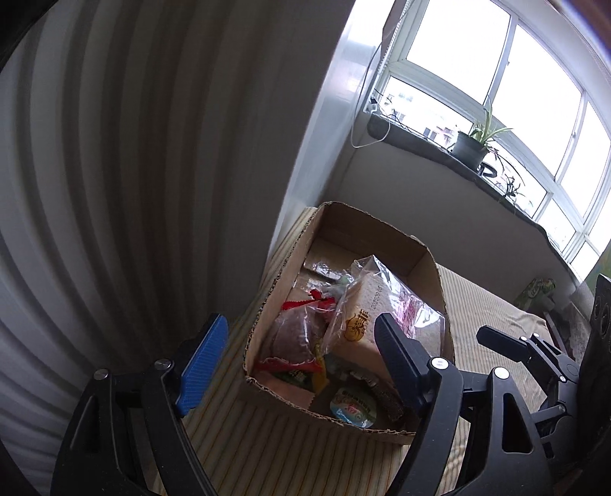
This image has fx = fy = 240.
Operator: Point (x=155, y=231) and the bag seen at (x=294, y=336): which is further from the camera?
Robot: point (x=155, y=231)
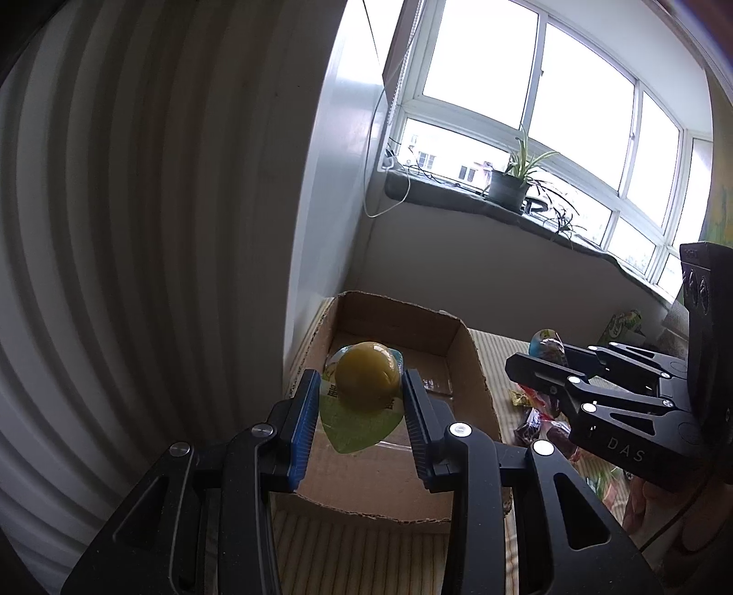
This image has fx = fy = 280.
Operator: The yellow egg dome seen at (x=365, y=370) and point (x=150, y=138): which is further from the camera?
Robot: point (x=150, y=138)
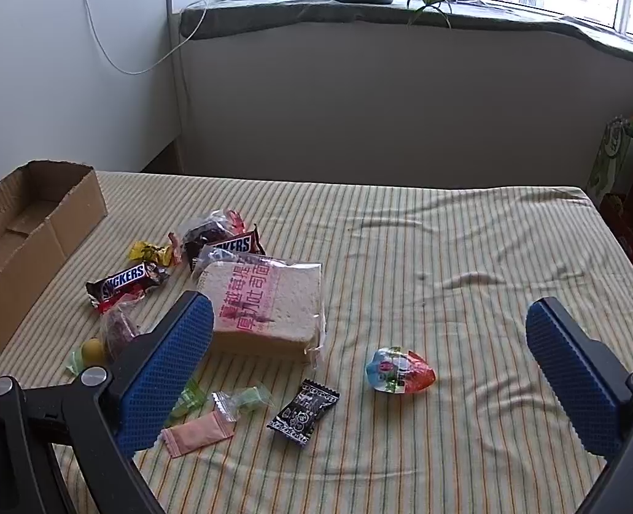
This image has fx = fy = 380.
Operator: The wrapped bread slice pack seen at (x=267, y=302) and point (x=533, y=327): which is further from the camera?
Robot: the wrapped bread slice pack seen at (x=267, y=302)
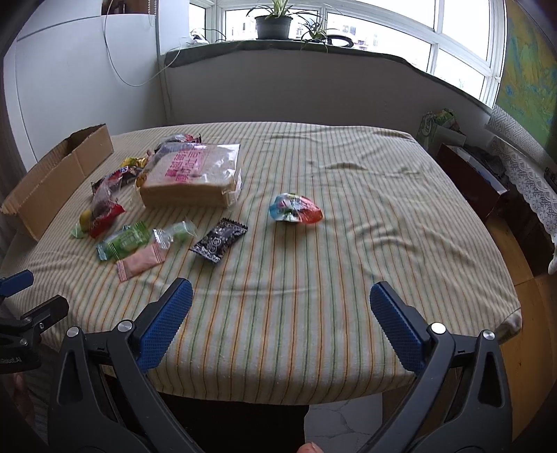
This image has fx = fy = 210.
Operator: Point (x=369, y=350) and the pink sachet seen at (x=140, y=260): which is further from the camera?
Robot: the pink sachet seen at (x=140, y=260)
